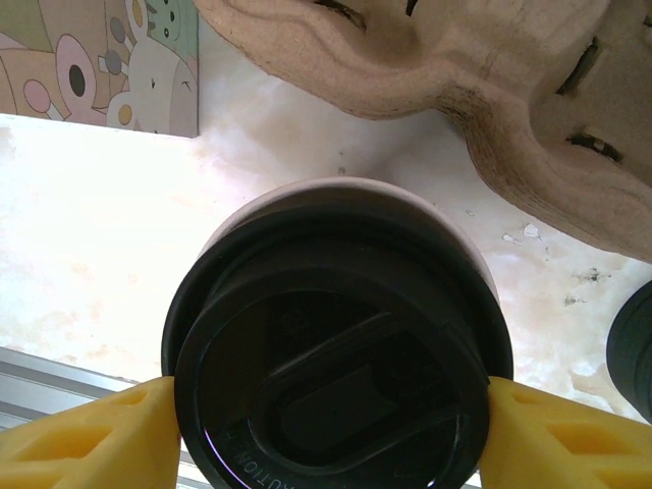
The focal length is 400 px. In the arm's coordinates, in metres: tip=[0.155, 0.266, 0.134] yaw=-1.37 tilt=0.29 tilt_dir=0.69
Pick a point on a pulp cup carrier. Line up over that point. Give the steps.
Pulp cup carrier: at (458, 82)
Spot straight below the gripper: (328, 400)
Offset right in the image ~ 0.032 m
Offset up in the image ~ 0.077 m
Image right, in the arm's axes = (cos(yaw), sin(yaw)) = (cos(-1.37), sin(-1.37)) = (0.199, -0.980)
Image up, in the arm's axes = (-sin(yaw), cos(yaw)) = (0.980, 0.199)
Move = offset right * image right + offset up * image up = 0.032 * (0.199, -0.980) + 0.077 * (0.980, 0.199) = (0.082, -0.016) m
Goal = tip + move = (0.155, 0.266) + (0.082, -0.016) = (0.237, 0.250) m
Length of the move = sqrt(0.082**2 + (-0.016)**2) = 0.084 m
Lined up to begin with (within 0.02 m)? 0.084 >= 0.02, so no
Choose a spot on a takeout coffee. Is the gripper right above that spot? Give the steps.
Takeout coffee: at (335, 336)
Spot straight below the gripper: (328, 400)
Offset right in the image ~ 0.002 m
Offset up in the image ~ 0.019 m
Image right, in the arm's axes = (cos(yaw), sin(yaw)) = (cos(-1.37), sin(-1.37)) = (0.199, -0.980)
Image up, in the arm's axes = (-sin(yaw), cos(yaw)) = (0.980, 0.199)
Move = offset right * image right + offset up * image up = 0.002 * (0.199, -0.980) + 0.019 * (0.980, 0.199) = (0.019, 0.002) m
Goal = tip + move = (0.155, 0.266) + (0.019, 0.002) = (0.174, 0.268) m
Length of the move = sqrt(0.019**2 + 0.002**2) = 0.019 m
Lined up (within 0.02 m)? 0.019 < 0.02, so yes
